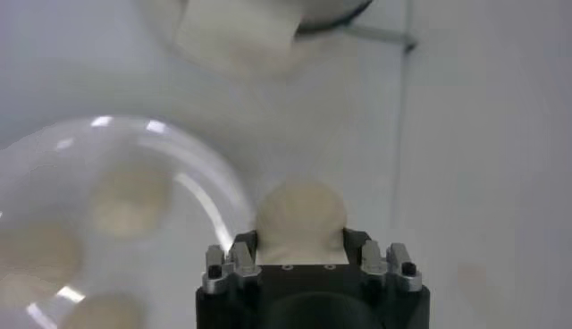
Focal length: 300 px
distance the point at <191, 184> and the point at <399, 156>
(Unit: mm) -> ~332 millimeters
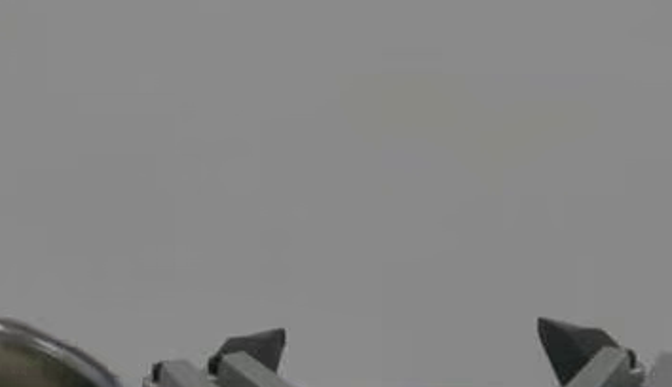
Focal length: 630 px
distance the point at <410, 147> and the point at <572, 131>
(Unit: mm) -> ~156 millimeters
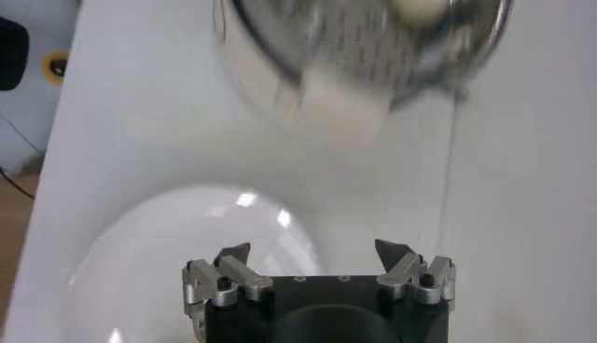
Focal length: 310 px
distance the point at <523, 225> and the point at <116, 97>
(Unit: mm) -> ~561 millimeters
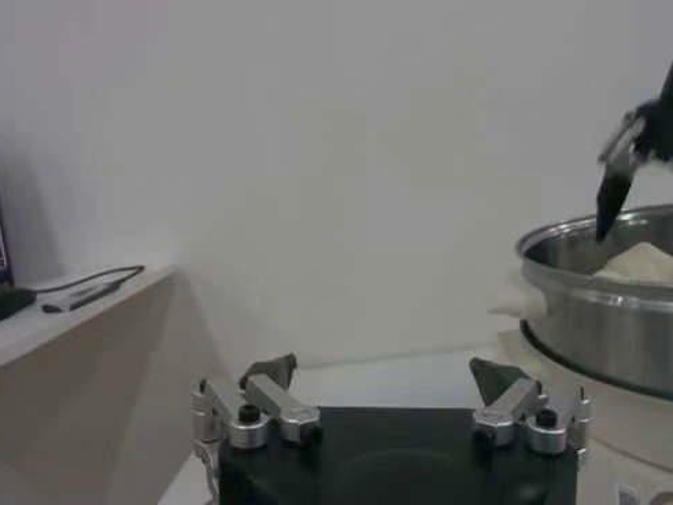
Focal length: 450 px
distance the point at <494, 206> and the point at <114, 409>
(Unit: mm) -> ~710 millimeters
